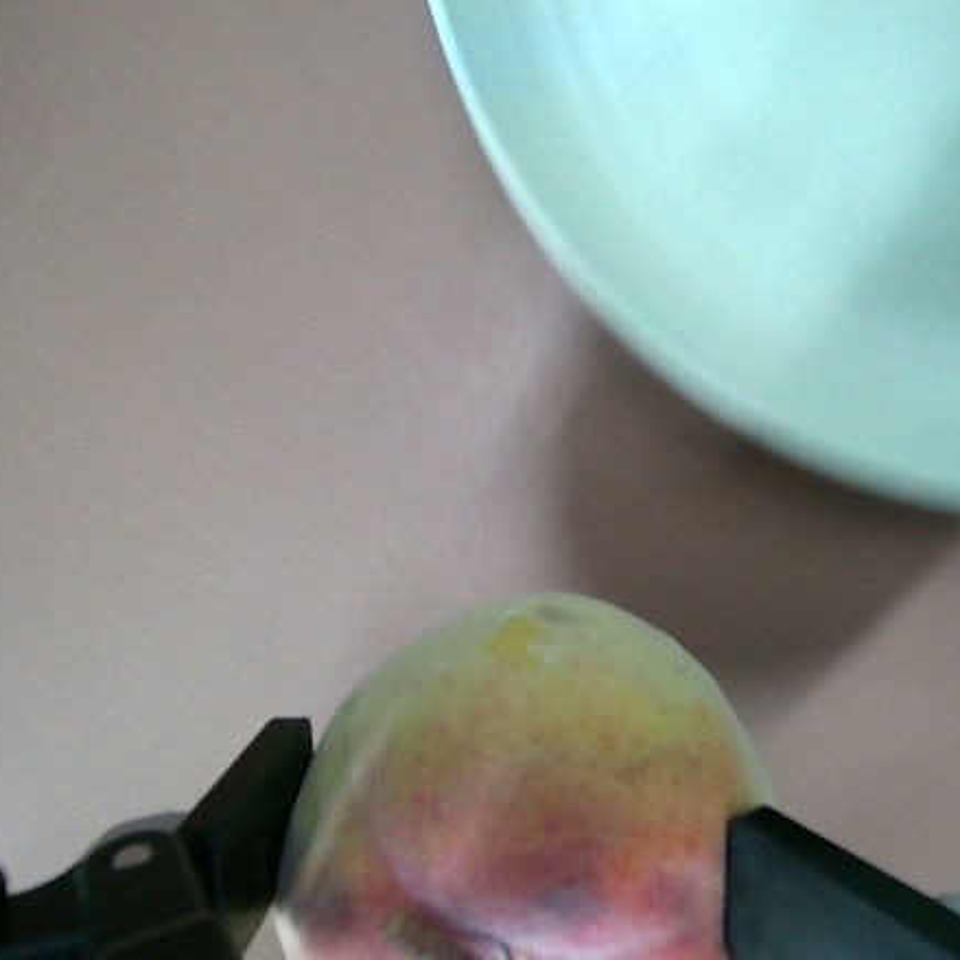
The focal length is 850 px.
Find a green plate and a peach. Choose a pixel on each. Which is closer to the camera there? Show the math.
Green plate: pixel (930, 189), depth ≈ 15.9 cm
Peach: pixel (521, 794), depth ≈ 11.9 cm
Compare the depths: 11.9 < 15.9
Closer to the camera: peach
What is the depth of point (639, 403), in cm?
19.2
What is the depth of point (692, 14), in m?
0.16
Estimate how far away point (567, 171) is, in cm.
16.1
